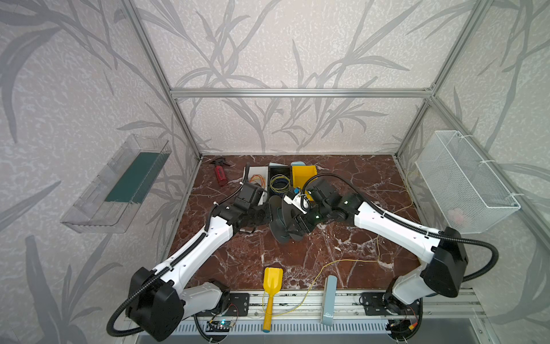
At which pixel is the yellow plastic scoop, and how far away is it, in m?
(273, 277), 0.802 m
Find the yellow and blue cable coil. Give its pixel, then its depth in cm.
(280, 184), 108.6 cm
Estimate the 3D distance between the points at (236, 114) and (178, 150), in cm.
34.9
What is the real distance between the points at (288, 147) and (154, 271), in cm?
93.7
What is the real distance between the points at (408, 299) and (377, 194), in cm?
52.8
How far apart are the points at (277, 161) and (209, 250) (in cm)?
76.3
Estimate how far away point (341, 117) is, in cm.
110.2
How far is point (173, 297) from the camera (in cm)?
39.6
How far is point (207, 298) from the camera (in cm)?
58.9
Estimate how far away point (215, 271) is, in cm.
83.2
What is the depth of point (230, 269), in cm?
83.4
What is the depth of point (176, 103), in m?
0.997
